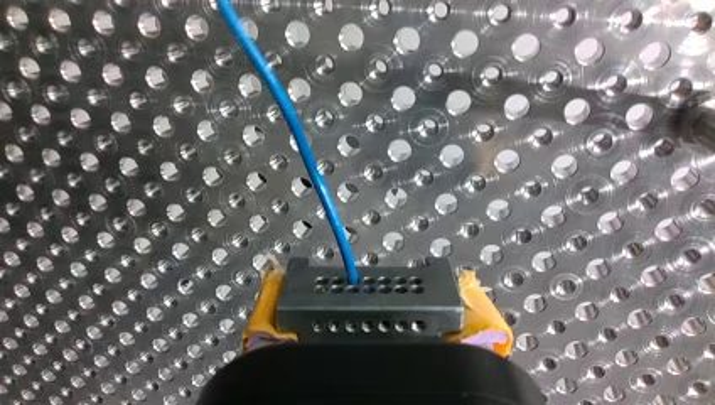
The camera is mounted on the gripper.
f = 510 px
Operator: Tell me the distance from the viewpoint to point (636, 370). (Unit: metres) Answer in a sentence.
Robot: Relative to the camera, point (636, 370) sits at a depth of 0.213 metres.
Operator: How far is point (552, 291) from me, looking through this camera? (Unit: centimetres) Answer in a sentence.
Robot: Point (552, 291) lies at roughly 20.7 centimetres from the camera.
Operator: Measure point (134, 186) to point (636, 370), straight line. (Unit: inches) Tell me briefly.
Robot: Straight-line distance, point (134, 186) to point (636, 370): 9.1 inches.
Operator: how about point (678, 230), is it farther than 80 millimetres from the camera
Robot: Yes
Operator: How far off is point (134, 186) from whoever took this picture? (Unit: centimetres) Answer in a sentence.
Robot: The camera is separated from point (134, 186) by 23.1 centimetres.
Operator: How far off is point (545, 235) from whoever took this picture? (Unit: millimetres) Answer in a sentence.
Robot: In this image, the depth of point (545, 235) is roughly 197 millimetres.
